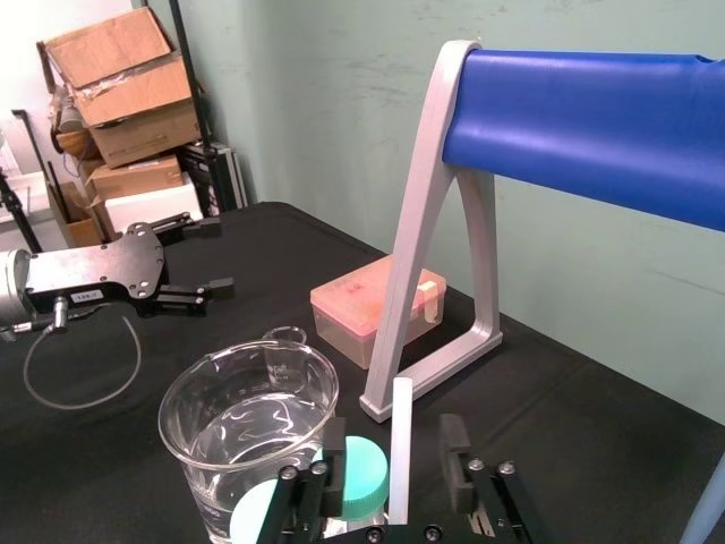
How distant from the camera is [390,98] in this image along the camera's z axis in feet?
2.982

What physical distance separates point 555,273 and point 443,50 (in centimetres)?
55.1

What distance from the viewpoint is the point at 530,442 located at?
345 millimetres

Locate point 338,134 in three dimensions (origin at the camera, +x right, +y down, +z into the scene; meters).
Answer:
(-0.072, -0.361, 1.110)

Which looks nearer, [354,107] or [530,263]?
[530,263]

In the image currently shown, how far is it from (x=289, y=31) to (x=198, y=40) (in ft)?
2.320

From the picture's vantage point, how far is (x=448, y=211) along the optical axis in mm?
890

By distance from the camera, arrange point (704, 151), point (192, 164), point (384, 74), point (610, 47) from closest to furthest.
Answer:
point (704, 151), point (610, 47), point (384, 74), point (192, 164)

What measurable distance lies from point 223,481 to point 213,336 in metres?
0.296

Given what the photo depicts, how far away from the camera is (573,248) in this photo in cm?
69.7

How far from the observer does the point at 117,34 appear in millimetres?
1475

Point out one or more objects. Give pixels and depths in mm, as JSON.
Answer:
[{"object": "stirring rod", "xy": [400, 408], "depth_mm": 166}]

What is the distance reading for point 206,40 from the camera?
157.1 centimetres

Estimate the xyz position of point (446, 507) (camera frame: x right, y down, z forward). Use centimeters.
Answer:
(5.5, 15.6, 30.4)

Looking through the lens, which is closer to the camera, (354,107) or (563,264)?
(563,264)

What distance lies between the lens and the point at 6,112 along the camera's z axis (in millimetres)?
2012

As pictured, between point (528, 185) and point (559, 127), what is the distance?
51.8 cm

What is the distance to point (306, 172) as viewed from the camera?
1322mm
